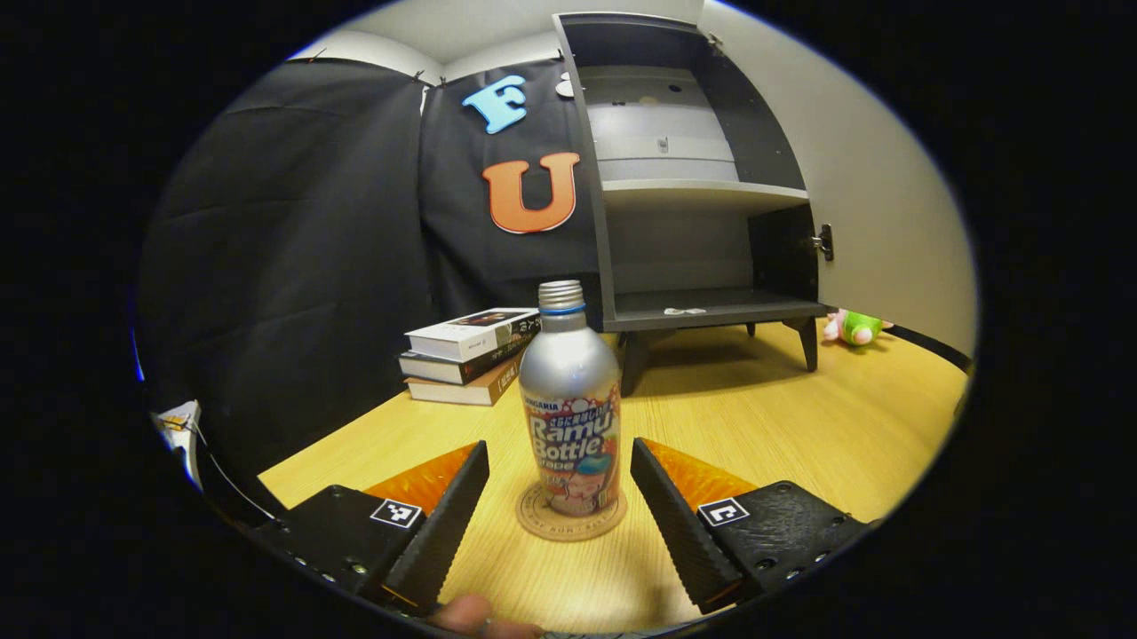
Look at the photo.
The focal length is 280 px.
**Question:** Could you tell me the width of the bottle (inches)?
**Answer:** Approximately 2.3 inches

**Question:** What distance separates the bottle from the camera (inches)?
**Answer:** Approximately 6.0 inches

